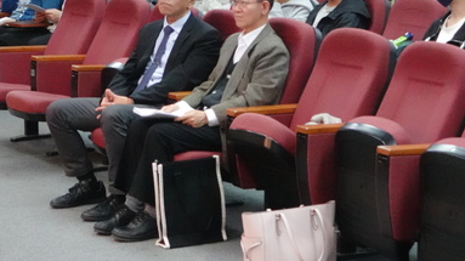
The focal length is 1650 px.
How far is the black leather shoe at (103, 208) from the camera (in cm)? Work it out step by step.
Opposite edges: (83, 221), (125, 196)
Physical size across the view ≈ 23.2 cm
Apparent size = √((125 - 83)² + (221 - 196)²) = 49 px
Distance from the camera = focal length × physical size / apparent size = 1650 × 23.2 / 49 = 781.2 cm
